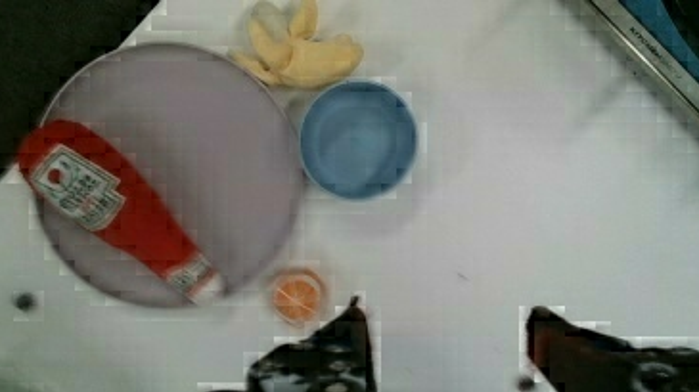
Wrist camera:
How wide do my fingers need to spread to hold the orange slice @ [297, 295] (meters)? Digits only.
0.056
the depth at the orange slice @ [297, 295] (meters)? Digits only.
0.590
